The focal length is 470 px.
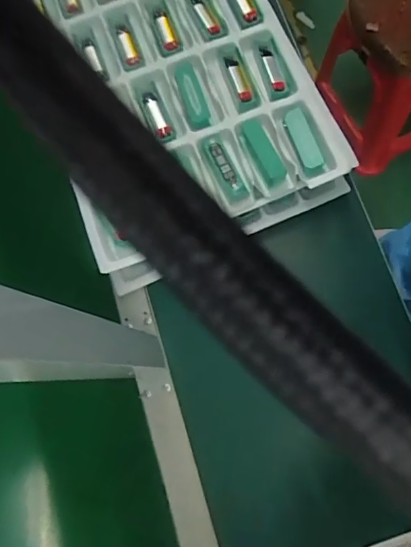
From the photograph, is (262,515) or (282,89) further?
(262,515)

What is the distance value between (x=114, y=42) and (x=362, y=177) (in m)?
0.87

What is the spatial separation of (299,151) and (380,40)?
622 millimetres

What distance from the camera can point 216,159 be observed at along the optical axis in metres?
0.54

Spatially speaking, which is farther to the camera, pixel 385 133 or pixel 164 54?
pixel 385 133

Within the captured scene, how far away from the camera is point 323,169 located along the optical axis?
0.54 meters

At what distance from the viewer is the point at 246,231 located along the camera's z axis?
0.57 m

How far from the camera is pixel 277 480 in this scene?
63.8cm

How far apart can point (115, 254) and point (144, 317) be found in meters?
0.09

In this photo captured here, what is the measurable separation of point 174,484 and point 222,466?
98 millimetres

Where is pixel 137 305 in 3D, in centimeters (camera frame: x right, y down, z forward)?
(-8.6, 3.9, 59.8)

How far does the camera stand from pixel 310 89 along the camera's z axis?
0.56 metres

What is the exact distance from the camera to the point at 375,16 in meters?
0.99

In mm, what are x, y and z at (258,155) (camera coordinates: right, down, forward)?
(62, -138, 542)

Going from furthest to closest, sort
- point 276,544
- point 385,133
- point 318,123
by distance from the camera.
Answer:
point 385,133, point 276,544, point 318,123

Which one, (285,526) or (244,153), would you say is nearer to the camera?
(244,153)

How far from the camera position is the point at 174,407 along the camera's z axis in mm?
582

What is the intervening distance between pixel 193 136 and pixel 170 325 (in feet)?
0.81

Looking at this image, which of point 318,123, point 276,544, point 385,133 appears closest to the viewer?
point 318,123

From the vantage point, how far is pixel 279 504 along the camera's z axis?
0.63 meters

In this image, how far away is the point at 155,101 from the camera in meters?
0.57

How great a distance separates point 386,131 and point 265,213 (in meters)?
0.78

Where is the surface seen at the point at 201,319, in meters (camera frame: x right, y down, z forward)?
(-0.006, 0.060, 0.625)
